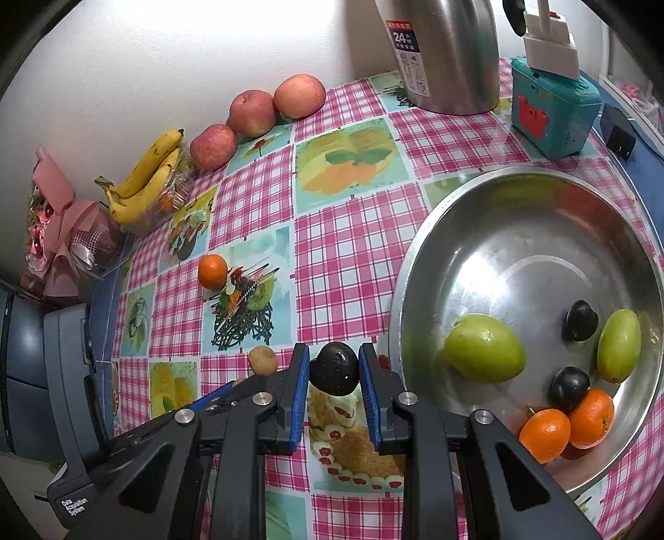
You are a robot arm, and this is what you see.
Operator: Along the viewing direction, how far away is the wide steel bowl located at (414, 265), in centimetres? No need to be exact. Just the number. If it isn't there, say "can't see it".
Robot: 15
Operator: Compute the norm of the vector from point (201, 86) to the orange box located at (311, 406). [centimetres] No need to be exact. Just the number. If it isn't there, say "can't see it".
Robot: can't see it
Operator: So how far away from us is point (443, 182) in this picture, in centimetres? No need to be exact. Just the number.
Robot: 20
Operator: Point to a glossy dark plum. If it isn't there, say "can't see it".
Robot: (334, 369)
